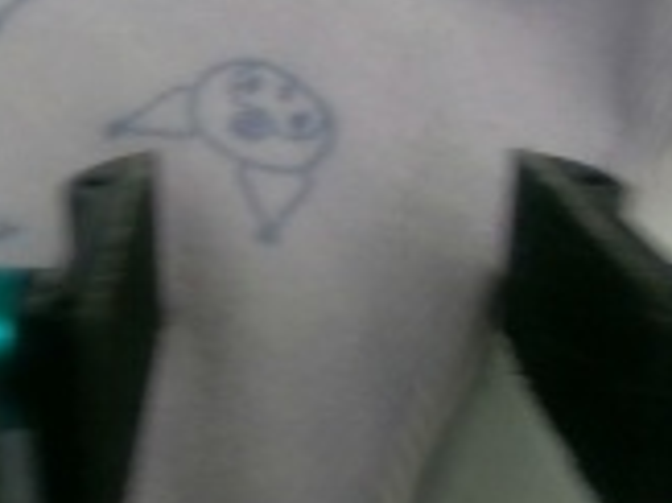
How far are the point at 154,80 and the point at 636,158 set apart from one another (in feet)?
0.20

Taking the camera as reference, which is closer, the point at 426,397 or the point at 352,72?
the point at 426,397

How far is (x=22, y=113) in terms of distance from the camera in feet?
0.37

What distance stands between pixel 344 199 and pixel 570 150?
2.9 cm

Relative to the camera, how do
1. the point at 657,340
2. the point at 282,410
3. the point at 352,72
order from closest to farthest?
1. the point at 657,340
2. the point at 282,410
3. the point at 352,72

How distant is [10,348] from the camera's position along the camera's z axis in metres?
0.07

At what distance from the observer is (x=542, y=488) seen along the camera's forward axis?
96 mm

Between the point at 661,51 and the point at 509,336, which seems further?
the point at 661,51

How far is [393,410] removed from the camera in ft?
0.30

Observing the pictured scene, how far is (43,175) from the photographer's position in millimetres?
107

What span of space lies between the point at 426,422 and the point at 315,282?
0.062 feet

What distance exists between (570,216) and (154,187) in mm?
44

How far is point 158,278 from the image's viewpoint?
9.5cm

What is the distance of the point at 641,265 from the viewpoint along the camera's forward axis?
0.08m

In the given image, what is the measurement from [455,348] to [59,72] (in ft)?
0.21

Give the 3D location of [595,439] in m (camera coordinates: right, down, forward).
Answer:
(0.022, 0.016, 0.079)

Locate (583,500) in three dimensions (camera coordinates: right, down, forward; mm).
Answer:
(26, 26, 100)

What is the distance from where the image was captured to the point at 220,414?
9.2 centimetres

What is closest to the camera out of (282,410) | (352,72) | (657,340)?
(657,340)

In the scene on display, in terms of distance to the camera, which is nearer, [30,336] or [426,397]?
[30,336]

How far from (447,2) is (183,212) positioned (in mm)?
52

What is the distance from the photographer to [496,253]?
10.1cm

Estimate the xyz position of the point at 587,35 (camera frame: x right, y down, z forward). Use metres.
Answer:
(0.034, -0.030, 0.126)
